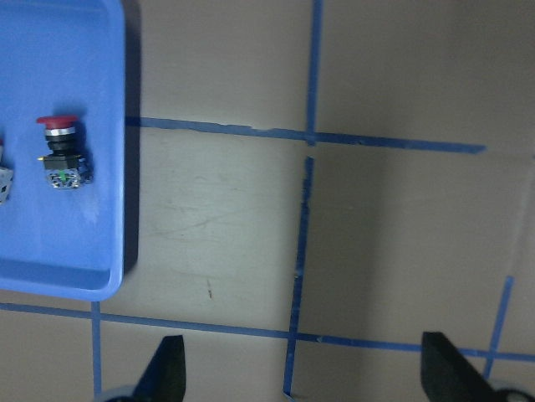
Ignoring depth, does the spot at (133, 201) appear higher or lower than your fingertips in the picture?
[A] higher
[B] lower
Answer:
A
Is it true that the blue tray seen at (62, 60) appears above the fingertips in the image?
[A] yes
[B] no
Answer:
A
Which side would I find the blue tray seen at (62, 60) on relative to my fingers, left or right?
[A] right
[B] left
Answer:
B
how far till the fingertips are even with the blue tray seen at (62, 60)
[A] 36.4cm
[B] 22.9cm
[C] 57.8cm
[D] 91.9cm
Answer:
B
